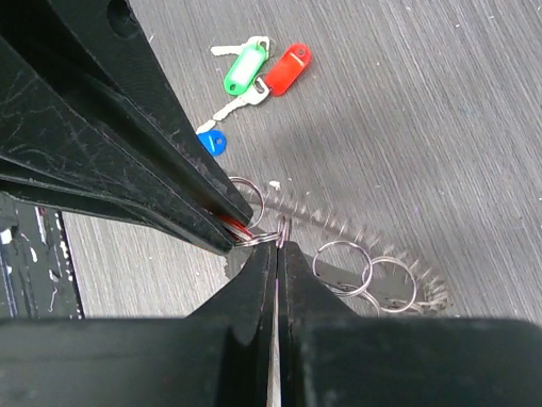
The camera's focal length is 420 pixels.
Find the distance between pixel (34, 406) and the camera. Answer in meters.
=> I'd estimate 0.031 m.
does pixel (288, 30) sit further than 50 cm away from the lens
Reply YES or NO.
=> NO
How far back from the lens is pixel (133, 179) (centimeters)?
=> 11.0 cm, roughly.
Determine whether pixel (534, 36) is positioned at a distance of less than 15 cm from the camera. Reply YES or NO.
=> NO
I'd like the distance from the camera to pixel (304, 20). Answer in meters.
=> I'd say 0.359 m.
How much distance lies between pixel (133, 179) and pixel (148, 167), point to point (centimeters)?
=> Looks like 0.6 cm.
